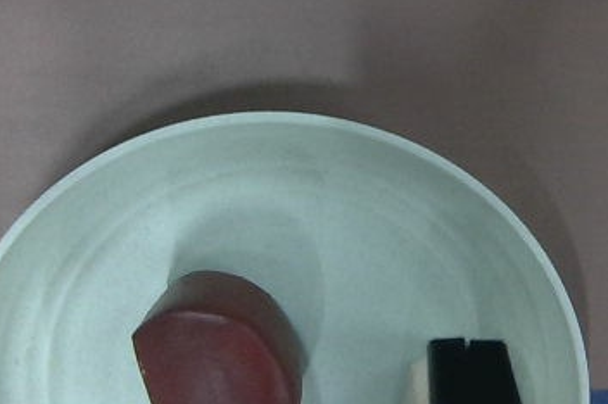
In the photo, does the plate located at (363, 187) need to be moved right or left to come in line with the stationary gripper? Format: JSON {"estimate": "right"}
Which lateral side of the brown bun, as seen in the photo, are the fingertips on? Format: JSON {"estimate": "right"}
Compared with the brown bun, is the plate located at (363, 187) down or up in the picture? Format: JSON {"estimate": "up"}
